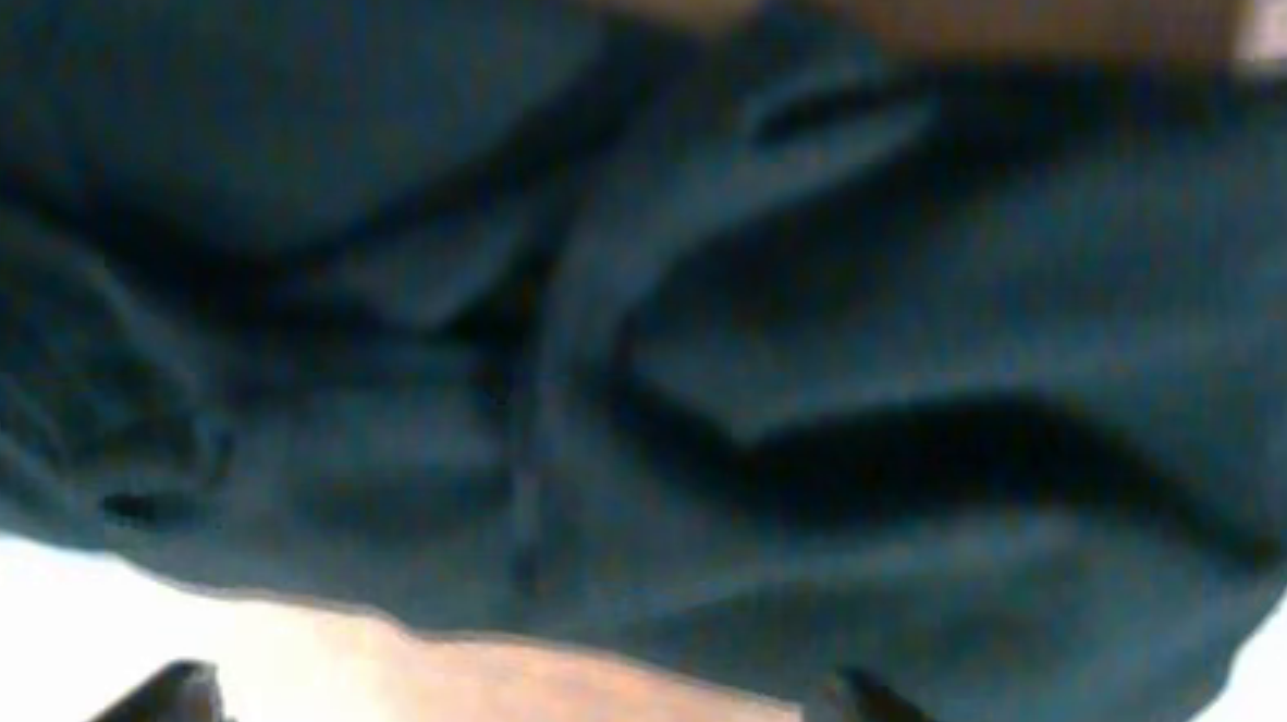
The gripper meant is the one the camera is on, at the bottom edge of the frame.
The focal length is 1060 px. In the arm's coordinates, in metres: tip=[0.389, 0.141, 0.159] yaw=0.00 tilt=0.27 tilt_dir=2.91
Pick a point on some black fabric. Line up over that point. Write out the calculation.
Black fabric: at (256, 256)
Where the gripper would land: (691, 275)
Gap right in the picture ≈ -0.107 m
Gap up in the picture ≈ -0.010 m
Picture right, in the arm's axes = (cos(yaw), sin(yaw)) = (cos(0.00), sin(0.00)) = (1.000, 0.000)
Picture up, in the arm's axes = (-sin(yaw), cos(yaw)) = (0.000, 1.000)
Move = gap right × picture right + gap up × picture up = -0.107 × (1.000, 0.000) + (-0.010) × (0.000, 1.000) = (-0.107, -0.010) m
Goal = tip + move = (0.389, 0.141) + (-0.107, -0.010) = (0.282, 0.131) m
Distance to move = √((-0.107)² + (-0.010)²) = 0.107 m
Lined up before moving (within 0.02 m)? 0.107 ≥ 0.02, so no
